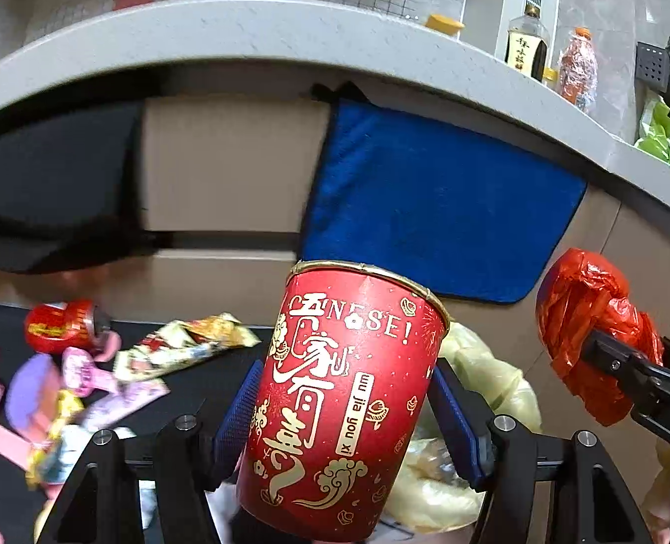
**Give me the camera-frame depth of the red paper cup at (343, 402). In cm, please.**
Approximately 7.8 centimetres.

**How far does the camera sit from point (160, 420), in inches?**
Around 8.8 inches.

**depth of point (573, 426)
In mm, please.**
Point (573, 426) sits about 324 millimetres away.

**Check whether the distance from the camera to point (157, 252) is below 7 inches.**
no

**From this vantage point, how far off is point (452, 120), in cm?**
Maybe 26.6 centimetres.

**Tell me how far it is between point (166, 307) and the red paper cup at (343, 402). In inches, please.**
11.9 inches or so.

